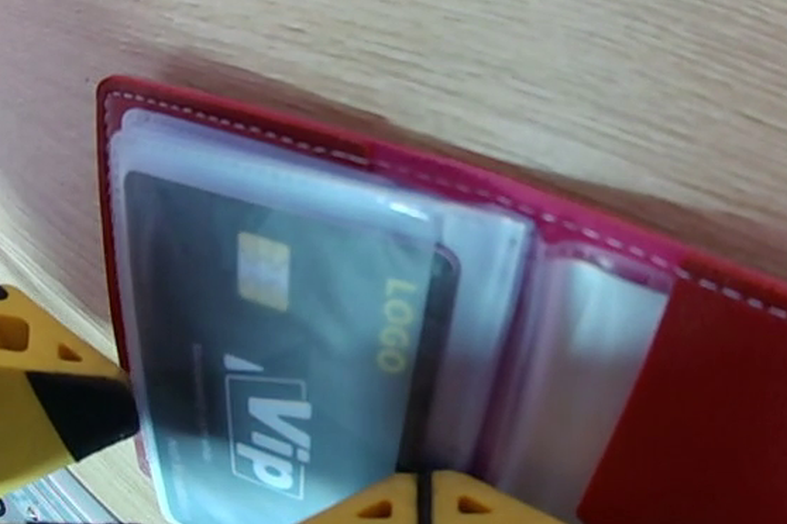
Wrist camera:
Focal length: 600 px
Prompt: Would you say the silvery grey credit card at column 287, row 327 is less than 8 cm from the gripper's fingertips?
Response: Yes

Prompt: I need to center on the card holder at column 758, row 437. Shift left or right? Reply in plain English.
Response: To center on the card holder at column 758, row 437, the arm must translate right.

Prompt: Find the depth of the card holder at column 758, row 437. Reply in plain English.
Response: The card holder at column 758, row 437 appears at a camera distance of 6.3 cm.

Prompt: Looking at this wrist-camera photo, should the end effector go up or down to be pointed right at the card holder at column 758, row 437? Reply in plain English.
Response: In image space, the end effector points at the card holder at column 758, row 437 after moving up.

